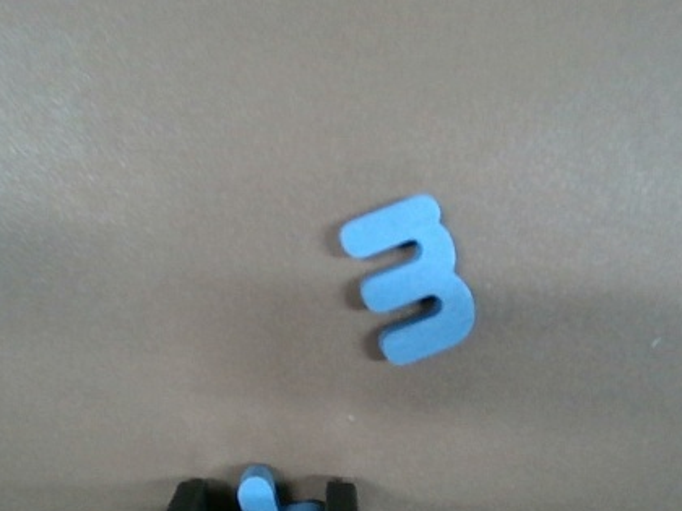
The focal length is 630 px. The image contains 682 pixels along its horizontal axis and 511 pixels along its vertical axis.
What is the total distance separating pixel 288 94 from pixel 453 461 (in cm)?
9.9

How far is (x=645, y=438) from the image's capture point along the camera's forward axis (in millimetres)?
163

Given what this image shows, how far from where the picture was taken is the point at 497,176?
6.19 inches

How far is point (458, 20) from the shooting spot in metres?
0.155

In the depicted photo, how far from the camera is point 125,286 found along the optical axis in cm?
14.9

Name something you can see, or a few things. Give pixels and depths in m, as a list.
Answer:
- blue E-like letter (411, 279): 0.147 m

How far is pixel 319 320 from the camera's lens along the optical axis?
0.505 ft

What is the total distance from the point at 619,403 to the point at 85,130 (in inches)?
5.84

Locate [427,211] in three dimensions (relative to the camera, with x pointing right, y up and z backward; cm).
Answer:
(2.0, 1.0, -14.7)

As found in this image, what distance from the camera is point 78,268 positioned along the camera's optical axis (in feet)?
0.486

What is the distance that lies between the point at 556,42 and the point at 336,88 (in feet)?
0.176

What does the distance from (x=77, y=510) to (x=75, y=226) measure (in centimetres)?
7.1

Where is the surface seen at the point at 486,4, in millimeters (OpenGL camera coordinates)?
(34, 59, -156)

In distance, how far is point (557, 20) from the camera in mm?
157

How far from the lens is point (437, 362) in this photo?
0.157 m
